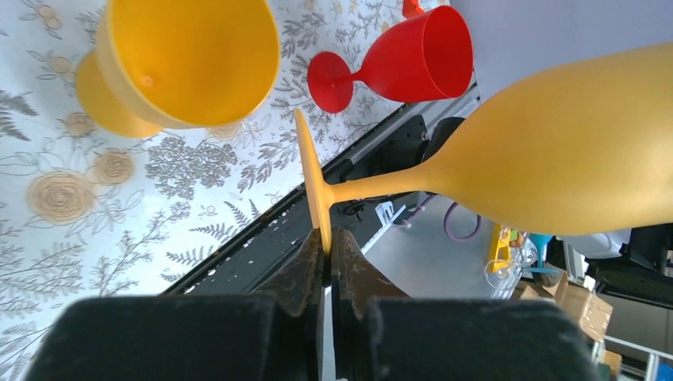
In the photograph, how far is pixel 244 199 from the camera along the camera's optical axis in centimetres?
36.0

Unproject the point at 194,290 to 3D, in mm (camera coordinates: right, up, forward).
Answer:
(-140, -93, 330)

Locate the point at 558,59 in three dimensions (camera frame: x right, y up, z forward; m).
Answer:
(0.374, 0.230, 0.574)

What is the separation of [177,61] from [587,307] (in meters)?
3.723

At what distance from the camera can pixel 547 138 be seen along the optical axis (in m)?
0.125

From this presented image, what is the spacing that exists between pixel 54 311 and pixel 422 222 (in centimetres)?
48.6

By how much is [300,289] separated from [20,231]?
0.897 feet

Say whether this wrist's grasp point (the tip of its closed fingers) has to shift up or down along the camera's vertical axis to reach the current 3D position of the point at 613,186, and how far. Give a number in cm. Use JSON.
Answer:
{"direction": "up", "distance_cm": 2.1}

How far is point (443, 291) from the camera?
2.101ft

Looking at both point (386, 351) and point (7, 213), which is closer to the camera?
point (386, 351)

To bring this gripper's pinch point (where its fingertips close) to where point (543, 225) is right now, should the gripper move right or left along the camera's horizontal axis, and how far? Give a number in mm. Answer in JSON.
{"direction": "right", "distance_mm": 84}

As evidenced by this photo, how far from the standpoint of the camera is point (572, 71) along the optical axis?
13.4cm

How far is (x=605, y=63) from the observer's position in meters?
0.130

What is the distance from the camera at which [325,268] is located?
110 millimetres

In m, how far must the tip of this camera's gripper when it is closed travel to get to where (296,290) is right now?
0.069

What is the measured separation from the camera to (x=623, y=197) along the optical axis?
11.8 centimetres

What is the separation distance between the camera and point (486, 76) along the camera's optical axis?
66.8 cm

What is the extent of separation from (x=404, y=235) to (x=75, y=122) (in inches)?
17.30

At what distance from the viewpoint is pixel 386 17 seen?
493mm

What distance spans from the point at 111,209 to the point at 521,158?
300 mm

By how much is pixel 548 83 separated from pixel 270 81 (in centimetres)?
13.4

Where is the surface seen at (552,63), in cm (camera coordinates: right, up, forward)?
(37.1, 22.5, 58.4)

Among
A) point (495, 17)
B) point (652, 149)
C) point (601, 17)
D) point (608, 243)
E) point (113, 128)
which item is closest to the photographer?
point (652, 149)

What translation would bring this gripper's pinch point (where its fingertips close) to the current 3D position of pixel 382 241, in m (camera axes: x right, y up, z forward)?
(0.069, -0.052, 0.364)

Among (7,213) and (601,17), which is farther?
(601,17)

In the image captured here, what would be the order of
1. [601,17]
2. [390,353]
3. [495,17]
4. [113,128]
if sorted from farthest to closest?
[495,17] > [601,17] > [113,128] > [390,353]
